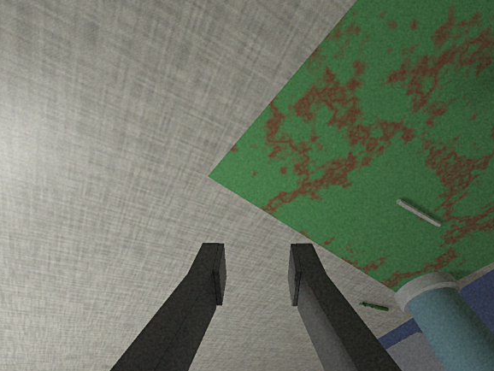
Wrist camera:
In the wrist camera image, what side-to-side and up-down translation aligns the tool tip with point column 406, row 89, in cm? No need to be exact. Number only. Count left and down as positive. [-11, -7]
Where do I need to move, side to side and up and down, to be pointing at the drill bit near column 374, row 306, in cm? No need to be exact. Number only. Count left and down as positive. [-19, 26]
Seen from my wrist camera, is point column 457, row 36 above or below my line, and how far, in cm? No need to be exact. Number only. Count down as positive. -10
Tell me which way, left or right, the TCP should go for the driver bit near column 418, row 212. right
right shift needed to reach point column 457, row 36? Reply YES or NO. YES
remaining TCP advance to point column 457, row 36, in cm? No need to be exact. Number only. 11
